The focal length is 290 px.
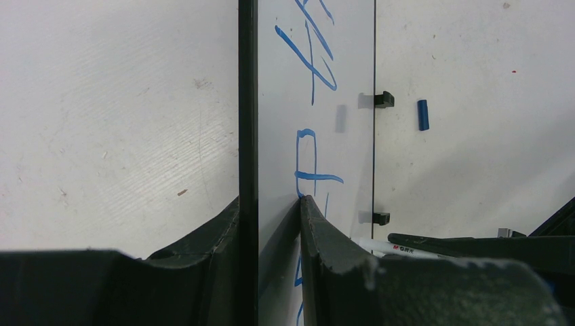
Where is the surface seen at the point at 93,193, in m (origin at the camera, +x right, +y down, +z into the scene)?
(-0.215, 0.030, 0.325)

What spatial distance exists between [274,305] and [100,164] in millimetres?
296

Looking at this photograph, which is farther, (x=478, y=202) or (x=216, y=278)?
(x=478, y=202)

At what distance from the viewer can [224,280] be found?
80 millimetres

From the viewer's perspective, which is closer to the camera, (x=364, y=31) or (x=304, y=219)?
(x=304, y=219)

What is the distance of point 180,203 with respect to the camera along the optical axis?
0.344 metres

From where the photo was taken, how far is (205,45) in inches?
13.50

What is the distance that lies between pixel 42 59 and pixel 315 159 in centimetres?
33.1

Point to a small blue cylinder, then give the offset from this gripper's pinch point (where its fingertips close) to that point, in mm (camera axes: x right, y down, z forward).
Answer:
(423, 114), offset (193, -88, 248)

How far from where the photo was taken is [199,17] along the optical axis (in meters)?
0.340

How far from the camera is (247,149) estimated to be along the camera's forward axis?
102mm

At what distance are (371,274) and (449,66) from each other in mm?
465

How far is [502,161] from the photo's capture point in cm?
43.4

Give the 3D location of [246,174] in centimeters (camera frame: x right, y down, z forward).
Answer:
(-1.4, 0.3, 10.2)

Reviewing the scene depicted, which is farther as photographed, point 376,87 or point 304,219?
point 376,87

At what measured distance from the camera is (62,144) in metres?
0.317

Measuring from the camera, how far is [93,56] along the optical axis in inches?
12.58

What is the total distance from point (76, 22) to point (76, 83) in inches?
2.56
